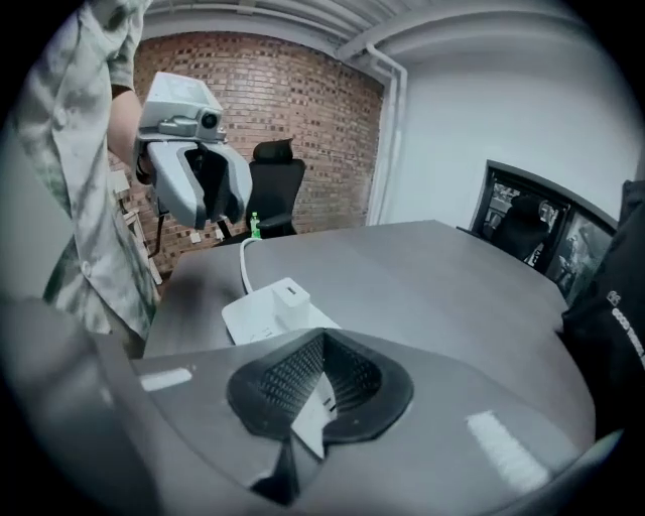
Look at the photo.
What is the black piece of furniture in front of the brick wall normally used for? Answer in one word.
Sitting
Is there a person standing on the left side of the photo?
Yes, partly in view
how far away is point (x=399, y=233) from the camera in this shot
~46.2 centimetres
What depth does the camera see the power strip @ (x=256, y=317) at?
~13.0 centimetres
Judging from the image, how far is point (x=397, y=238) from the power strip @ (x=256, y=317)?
~41.7 centimetres
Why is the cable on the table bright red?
The cable on the table is white, not red.
